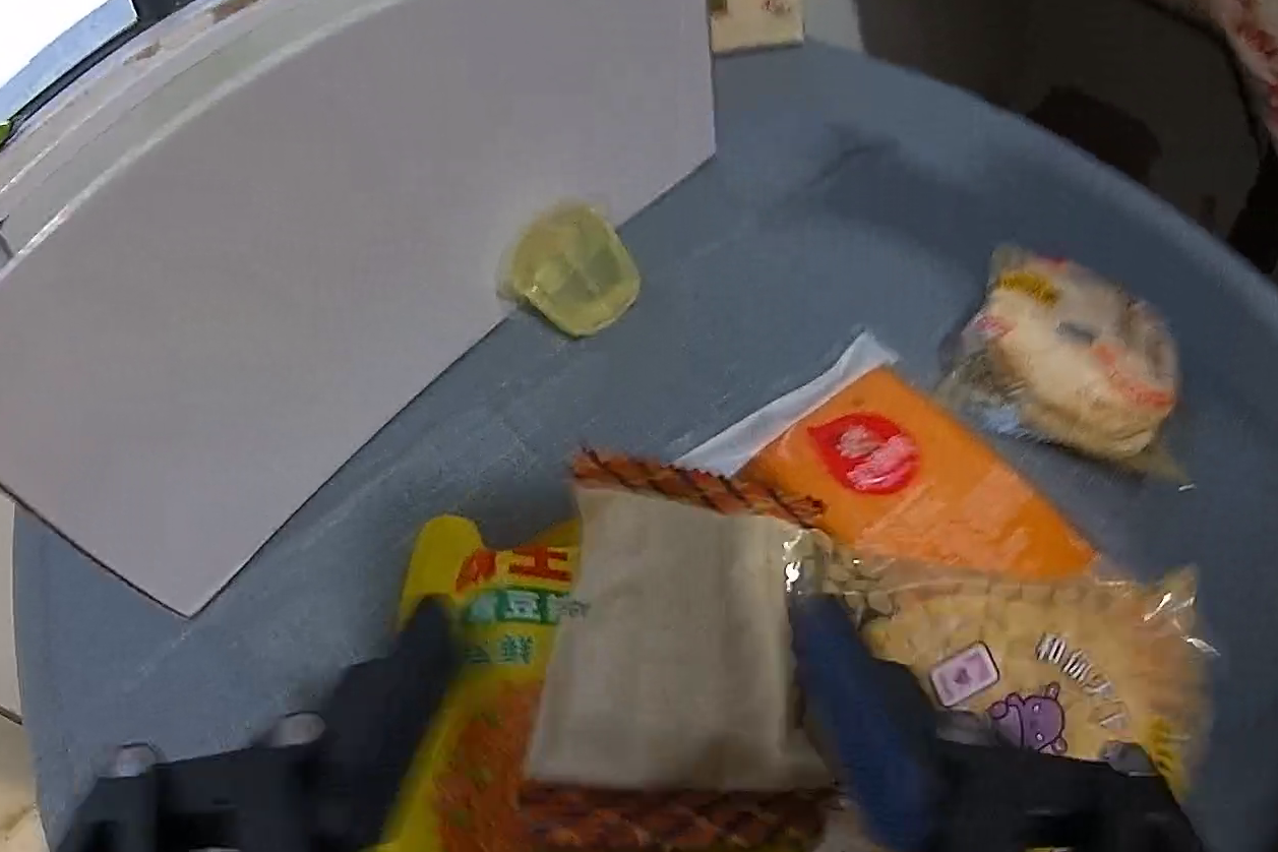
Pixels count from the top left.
(1) Left or right: which way does the jelly cup at x=573, y=271 travel to reach the orange packet at x=929, y=490 in this shot?
Solution: right
(2) quick one: does the jelly cup at x=573, y=271 move right or left to get to the round bun packet at x=1082, y=358?
Solution: right
(3) Which direction on screen, down or up, brings the orange packet at x=929, y=490 to the purple cartoon at x=1061, y=653?
Solution: down
(4) Given that the purple cartoon at x=1061, y=653 won't move, must the jelly cup at x=573, y=271 go left or right to reach it?
Solution: right
(5) As seen in the frame, should the orange packet at x=929, y=490 be carried up or down to reach the white box at x=319, y=266?
Solution: up
(6) Which way does the orange packet at x=929, y=490 have to go in the picture to reach the jelly cup at x=573, y=271? Up or down?
Solution: up
